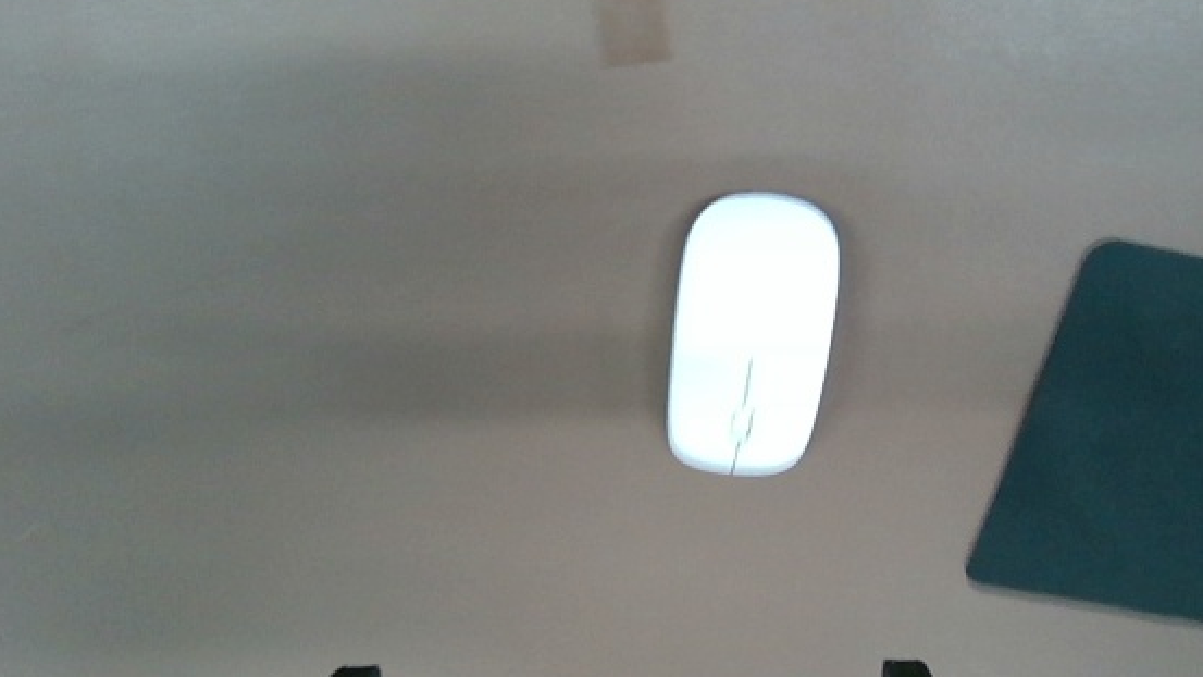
### Looking at the mouse, how wide is it? Answer in inches. No need to be exact.
The breadth of the mouse is about 2 inches.

